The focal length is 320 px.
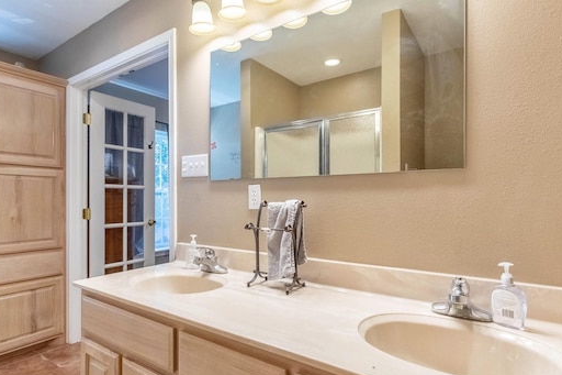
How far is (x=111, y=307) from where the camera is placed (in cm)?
115

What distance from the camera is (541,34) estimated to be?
923 millimetres

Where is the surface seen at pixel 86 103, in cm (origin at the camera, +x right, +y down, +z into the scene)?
(-157, -67, 250)

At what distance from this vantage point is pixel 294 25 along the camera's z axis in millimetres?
1364

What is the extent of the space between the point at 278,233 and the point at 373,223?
0.35 metres

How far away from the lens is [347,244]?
1.21m

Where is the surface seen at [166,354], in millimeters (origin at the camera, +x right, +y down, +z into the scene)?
(-356, 516, 966)

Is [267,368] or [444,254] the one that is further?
[444,254]

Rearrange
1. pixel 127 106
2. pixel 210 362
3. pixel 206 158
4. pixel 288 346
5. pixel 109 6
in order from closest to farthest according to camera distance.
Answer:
pixel 288 346, pixel 210 362, pixel 206 158, pixel 109 6, pixel 127 106

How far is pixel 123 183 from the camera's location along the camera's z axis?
2.76 m

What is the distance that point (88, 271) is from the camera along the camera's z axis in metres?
2.48

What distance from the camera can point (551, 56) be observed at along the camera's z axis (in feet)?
2.99

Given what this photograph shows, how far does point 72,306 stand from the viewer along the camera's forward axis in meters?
2.41

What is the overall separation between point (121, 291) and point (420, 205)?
1.09 m

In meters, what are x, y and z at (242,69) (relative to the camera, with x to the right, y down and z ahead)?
(-0.19, -0.57, 1.54)

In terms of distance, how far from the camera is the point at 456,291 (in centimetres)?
91

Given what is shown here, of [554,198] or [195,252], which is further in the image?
[195,252]

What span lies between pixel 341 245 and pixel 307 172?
32 centimetres

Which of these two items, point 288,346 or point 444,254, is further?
point 444,254

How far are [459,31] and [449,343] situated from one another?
0.93 metres

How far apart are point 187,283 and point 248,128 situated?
0.77m

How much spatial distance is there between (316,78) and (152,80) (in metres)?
2.51

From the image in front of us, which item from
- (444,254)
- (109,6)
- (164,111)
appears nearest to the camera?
(444,254)
